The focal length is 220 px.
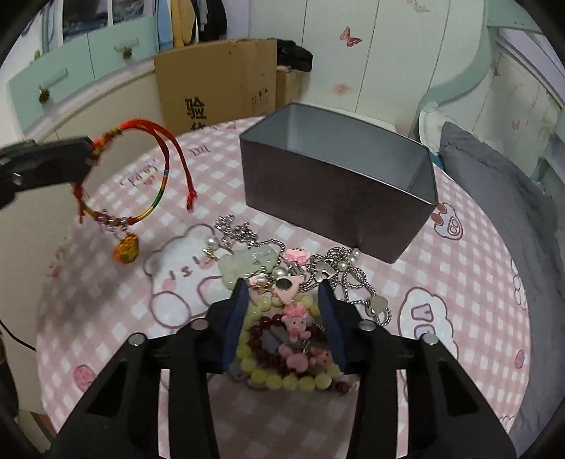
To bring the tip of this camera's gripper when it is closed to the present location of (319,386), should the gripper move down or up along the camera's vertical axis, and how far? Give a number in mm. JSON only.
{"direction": "down", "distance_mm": 47}

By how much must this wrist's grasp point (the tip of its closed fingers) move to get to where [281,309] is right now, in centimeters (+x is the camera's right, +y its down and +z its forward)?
(-0.1, 1.4, 0.5)

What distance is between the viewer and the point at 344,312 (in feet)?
0.286

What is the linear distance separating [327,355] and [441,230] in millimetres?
174

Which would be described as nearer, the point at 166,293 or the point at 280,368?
the point at 280,368

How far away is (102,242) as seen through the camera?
0.510 feet

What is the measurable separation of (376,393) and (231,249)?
0.137 m

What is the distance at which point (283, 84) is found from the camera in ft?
2.969

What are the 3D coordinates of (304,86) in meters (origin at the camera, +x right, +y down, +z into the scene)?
(0.144, -0.896, 1.145)

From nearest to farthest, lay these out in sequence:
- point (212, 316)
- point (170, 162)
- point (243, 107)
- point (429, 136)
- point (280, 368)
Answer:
point (212, 316)
point (280, 368)
point (170, 162)
point (243, 107)
point (429, 136)

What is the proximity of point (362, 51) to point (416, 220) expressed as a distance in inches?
50.79

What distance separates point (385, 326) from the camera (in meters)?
0.127

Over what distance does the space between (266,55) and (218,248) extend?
34.23 inches

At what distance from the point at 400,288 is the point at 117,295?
8.57 inches

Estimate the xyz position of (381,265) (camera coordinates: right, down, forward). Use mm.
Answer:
(79, 28, 158)

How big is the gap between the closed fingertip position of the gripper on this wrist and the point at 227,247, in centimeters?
5.8

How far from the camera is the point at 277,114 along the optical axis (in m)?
0.177

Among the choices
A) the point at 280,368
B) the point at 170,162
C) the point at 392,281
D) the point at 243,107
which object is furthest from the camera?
the point at 243,107

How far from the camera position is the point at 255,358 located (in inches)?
4.35

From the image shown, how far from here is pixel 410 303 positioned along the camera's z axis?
0.452 feet

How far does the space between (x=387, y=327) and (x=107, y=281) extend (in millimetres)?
217

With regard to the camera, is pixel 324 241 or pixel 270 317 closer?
pixel 270 317

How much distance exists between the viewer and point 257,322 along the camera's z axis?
127 mm

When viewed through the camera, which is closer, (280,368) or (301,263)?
(280,368)

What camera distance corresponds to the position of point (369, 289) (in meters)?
0.145

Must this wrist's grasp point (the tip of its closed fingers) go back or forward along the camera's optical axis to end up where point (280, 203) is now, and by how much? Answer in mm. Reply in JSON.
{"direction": "forward", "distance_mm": 39}

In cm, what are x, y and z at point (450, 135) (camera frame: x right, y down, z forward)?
(84.2, -47.6, 77.1)
